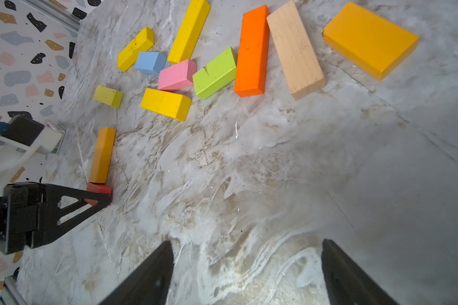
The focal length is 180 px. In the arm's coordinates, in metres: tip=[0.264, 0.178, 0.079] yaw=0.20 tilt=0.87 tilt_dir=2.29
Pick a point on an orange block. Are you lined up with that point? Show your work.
Orange block: at (251, 72)
Where the gripper would land if lowered straight down: (290, 231)
Offset right in the picture: about -0.026 m
Offset up in the picture: about 0.138 m
Picture right, in the arm's axes = (cos(yaw), sin(yaw)) = (cos(0.20), sin(0.20)) = (0.980, 0.199)
Picture up, in the arm's axes = (-sin(yaw), cos(yaw)) = (-0.199, 0.980)
Move = offset right * picture right + offset up * picture up = -0.026 * (0.980, 0.199) + 0.138 * (-0.199, 0.980) = (-0.053, 0.130) m
Target = tip + move = (0.264, 0.178) + (-0.053, 0.130) = (0.211, 0.308) m
Distance to move = sqrt((-0.053)^2 + 0.130^2) = 0.140 m
Lined up (within 0.02 m)? 0.140 >= 0.02, so no
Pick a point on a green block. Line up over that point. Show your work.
Green block: at (211, 78)
Where the gripper would land if lowered straight down: (290, 231)
Offset right in the picture: about -0.078 m
Offset up in the picture: about 0.148 m
Picture right, in the arm's axes = (cos(yaw), sin(yaw)) = (cos(0.20), sin(0.20)) = (0.980, 0.199)
Picture up, in the arm's axes = (-sin(yaw), cos(yaw)) = (-0.199, 0.980)
Move = offset right * picture right + offset up * picture up = -0.078 * (0.980, 0.199) + 0.148 * (-0.199, 0.980) = (-0.106, 0.130) m
Target = tip + move = (0.264, 0.178) + (-0.106, 0.130) = (0.158, 0.308) m
Distance to move = sqrt((-0.106)^2 + 0.130^2) = 0.168 m
Lined up before moving (within 0.02 m)? 0.168 >= 0.02, so no
